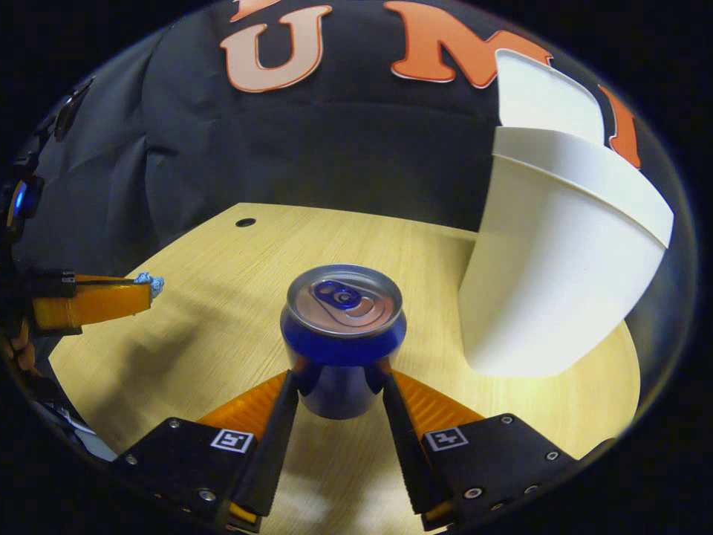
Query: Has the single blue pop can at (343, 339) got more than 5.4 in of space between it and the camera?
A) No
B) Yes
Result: A
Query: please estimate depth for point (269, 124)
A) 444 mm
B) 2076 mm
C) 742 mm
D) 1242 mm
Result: A
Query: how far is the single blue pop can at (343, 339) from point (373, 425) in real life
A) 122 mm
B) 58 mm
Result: A
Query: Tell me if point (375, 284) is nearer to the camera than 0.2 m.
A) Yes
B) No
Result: A
